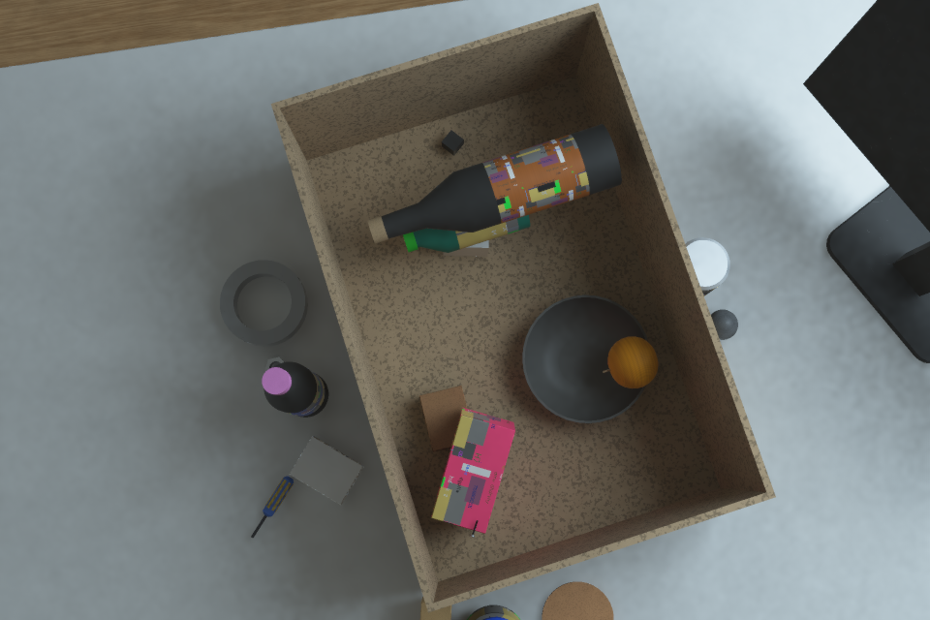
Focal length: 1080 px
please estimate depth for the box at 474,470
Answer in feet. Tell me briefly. Estimated at 4.3 feet.
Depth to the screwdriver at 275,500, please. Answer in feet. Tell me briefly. 4.6 feet.
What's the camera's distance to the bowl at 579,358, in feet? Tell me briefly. It's 4.7 feet away.
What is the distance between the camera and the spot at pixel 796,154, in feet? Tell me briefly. 4.8 feet, roughly.
